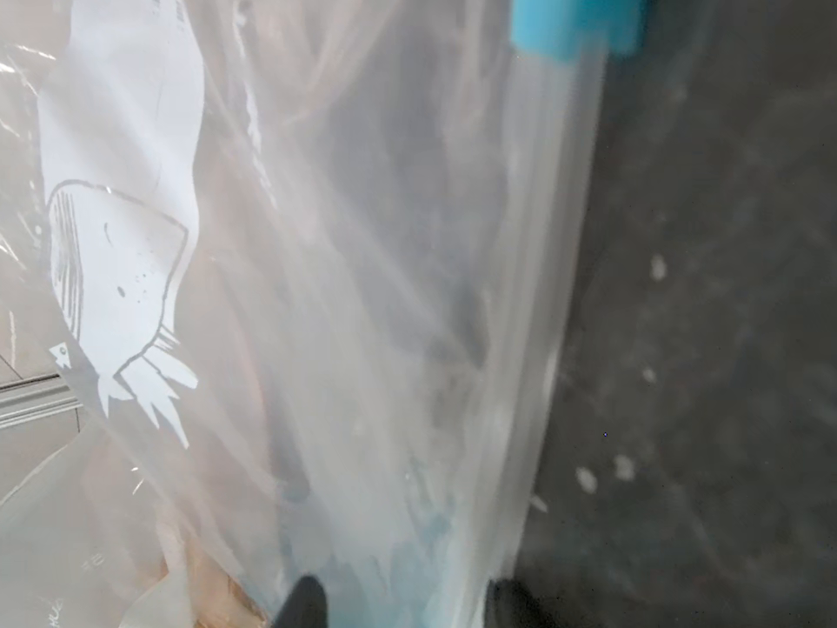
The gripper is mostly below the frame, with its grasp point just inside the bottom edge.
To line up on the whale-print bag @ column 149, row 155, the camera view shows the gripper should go up.
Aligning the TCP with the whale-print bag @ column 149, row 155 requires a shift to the left.
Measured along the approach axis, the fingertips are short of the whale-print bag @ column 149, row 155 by 101 mm.
